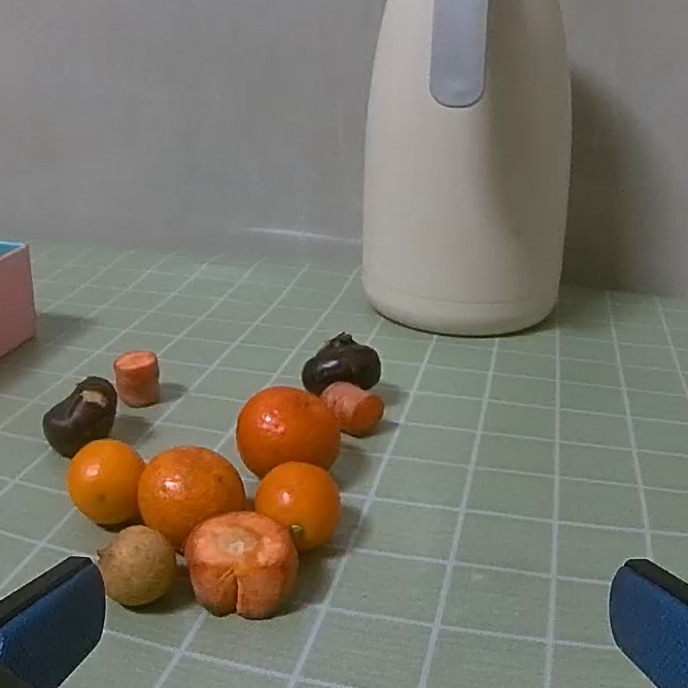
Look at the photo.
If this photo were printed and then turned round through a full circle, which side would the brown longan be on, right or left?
Left

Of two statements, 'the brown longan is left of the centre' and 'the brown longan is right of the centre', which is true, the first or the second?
The first

